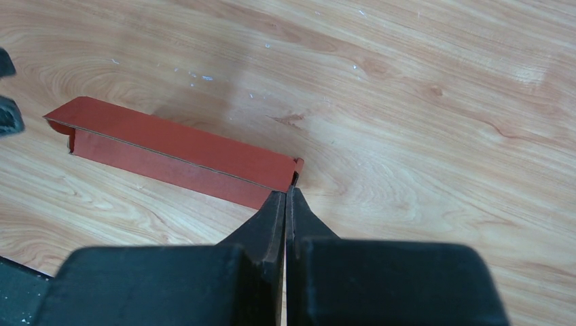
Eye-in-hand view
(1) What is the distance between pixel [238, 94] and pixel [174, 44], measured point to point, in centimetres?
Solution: Estimated: 6.6 cm.
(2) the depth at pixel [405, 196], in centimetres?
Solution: Maybe 22.5 cm.
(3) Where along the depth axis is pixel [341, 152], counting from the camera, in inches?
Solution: Pixel [341, 152] sits about 8.9 in away.
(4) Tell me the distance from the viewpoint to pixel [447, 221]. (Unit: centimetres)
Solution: Depth: 22.4 cm.
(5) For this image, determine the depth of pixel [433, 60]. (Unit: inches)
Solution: 8.5 in or so.
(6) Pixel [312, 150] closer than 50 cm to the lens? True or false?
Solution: true
